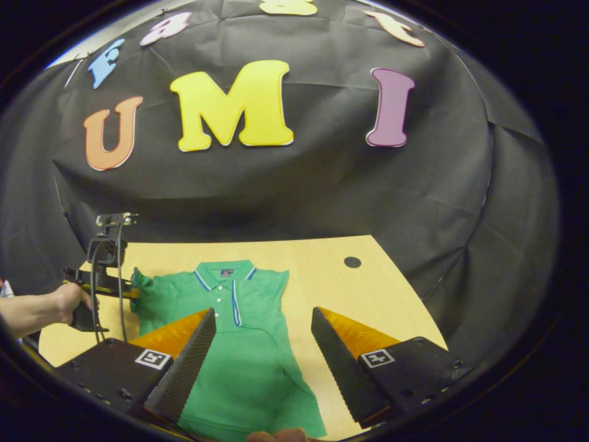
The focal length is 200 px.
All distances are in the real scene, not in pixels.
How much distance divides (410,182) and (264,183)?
0.51 metres

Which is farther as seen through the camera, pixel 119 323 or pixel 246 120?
pixel 246 120

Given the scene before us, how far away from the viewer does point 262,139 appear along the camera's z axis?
528 mm

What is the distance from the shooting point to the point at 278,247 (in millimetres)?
615

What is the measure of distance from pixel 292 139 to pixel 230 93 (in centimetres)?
23.7

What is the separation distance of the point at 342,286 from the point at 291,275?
0.13 m

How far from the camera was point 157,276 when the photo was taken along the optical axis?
439mm

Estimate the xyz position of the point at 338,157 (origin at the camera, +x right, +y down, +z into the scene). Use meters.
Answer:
(0.138, -0.219, 0.580)

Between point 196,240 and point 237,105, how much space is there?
54.3 centimetres

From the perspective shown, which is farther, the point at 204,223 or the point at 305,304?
the point at 204,223

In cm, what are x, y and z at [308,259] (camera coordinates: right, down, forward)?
(4.2, 12.4, 56.7)

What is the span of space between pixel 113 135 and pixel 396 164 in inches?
38.05

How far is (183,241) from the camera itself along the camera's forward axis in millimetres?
671

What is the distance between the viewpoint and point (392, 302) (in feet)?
1.36

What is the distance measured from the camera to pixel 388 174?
2.023ft

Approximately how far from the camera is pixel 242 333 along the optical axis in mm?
323

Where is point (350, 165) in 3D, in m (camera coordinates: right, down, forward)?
(0.179, -0.197, 0.597)

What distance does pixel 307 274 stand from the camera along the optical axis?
50.5 centimetres

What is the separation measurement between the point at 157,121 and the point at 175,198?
1.001 feet

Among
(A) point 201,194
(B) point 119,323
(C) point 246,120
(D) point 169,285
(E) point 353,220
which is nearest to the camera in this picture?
(B) point 119,323

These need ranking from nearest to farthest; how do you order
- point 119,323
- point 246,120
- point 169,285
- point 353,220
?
point 119,323 → point 169,285 → point 246,120 → point 353,220

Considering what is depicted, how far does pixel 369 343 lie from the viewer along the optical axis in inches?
3.50
